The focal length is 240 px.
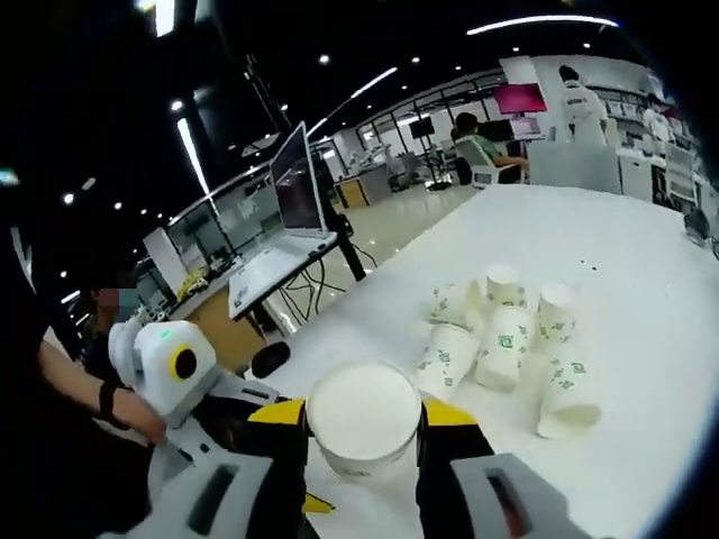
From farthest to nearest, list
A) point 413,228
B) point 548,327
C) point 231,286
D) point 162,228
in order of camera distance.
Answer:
point 162,228
point 413,228
point 231,286
point 548,327

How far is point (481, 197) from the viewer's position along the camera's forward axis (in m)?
0.81

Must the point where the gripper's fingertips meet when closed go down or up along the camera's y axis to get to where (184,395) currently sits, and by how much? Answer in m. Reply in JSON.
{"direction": "down", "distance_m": 0.021}

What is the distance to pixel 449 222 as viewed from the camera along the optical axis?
70.2cm

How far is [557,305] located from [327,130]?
6444mm

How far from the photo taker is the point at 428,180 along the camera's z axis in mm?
4559

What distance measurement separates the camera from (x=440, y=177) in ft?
13.75

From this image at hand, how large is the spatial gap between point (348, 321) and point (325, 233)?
18.6cm

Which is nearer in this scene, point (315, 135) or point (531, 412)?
point (531, 412)

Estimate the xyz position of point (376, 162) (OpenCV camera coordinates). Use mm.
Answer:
(352, -2842, 4802)

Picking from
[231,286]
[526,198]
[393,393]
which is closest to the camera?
[393,393]

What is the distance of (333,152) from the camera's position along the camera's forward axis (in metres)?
5.27

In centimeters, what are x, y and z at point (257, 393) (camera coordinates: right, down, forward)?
(-8.8, 9.0, 17.2)

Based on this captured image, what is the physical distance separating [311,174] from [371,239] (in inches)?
102.14

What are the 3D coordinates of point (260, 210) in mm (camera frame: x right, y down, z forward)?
(-2432, -1849, 5081)

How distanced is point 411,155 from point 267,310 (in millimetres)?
4792

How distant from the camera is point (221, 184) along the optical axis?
4.60 meters

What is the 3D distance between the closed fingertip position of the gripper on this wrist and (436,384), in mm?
135

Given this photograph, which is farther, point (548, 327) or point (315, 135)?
point (315, 135)

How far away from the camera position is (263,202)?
508.4cm

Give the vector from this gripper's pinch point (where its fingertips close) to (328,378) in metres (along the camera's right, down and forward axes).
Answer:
(-0.027, -0.012, -0.023)

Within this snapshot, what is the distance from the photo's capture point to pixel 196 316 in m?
1.43

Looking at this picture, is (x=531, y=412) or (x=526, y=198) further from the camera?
(x=526, y=198)

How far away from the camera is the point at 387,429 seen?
3.36 inches

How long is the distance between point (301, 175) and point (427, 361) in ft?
1.39

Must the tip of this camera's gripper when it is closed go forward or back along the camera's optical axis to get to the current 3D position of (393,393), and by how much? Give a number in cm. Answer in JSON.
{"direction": "back", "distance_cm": 3.3}

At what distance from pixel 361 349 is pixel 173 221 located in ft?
20.28
